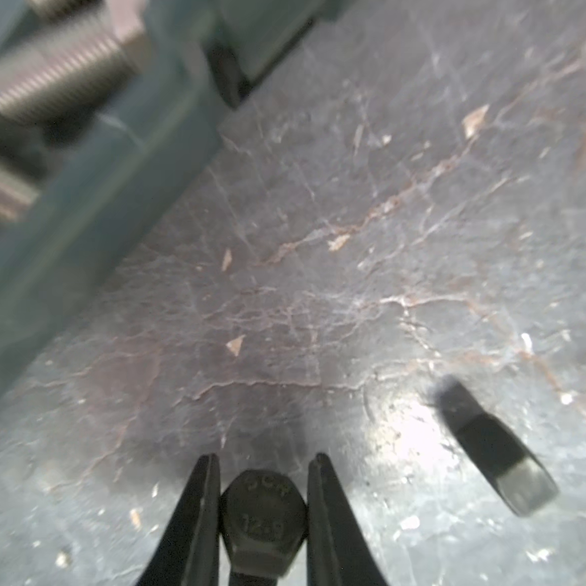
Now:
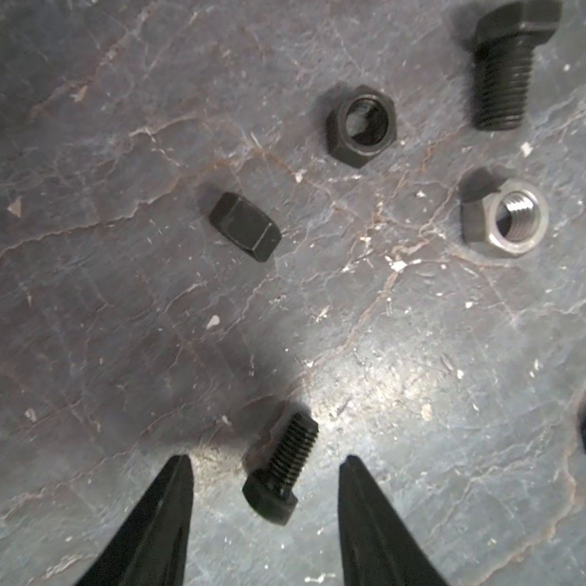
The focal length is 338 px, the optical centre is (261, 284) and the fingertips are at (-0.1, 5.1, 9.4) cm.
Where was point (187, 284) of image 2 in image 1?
[395, 476]
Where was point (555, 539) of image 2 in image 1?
out of view
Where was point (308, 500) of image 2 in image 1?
out of view
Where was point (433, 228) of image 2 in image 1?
out of view
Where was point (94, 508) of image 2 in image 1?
out of view
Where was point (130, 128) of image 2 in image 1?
[383, 293]
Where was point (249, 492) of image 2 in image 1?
out of view
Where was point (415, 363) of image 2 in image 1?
out of view
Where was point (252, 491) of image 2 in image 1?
out of view
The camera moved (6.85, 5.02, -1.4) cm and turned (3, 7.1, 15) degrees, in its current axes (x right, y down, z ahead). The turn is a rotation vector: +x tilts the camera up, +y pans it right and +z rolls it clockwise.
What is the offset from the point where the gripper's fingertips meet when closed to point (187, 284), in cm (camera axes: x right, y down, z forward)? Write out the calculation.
Same point in image 1: (395, 476)
Lens distortion: small
Corrected for the turn = (395, 476) rotated by (-3, -7.1, -15) degrees = (398, 454)
Disparity in x = 398 - 187 = 211 px
Pixels from centre = 398 - 261 = 137 px
Depth = (focal length * move right - pixels from centre * move ahead) / disparity = (338 * 6.85 - 137 * (-1.4)) / 211 = (2315.3 - (-191.8)) / 211 = 2507.1 / 211 = 11.9 cm
Right of the camera = (x - centre x) * depth / focal length = (187 - 261) * 11.9 / 338 = -2.6 cm
Down from the camera = (y - centre y) * depth / focal length = (284 - 284) * 11.9 / 338 = 0.0 cm
Offset = (right, down, depth) - fingertips = (-2.6, 0.0, 11.9) - (-0.1, 5.1, 9.4) = (-2.5, -5.1, 2.5) cm
Would the fingertips close on that exact spot? no
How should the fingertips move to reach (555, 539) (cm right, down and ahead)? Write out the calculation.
Same point in image 1: out of view, so can't triangulate
Estimated depth ~ 14.0 cm
Right of the camera ~ 12.2 cm
Down from the camera ~ 9.9 cm
Offset = (right, down, depth) - fingertips = (12.2, 9.9, 14.0) - (-0.1, 5.1, 9.4) = (12.3, 4.8, 4.6) cm
Would the fingertips close on that exact spot? no
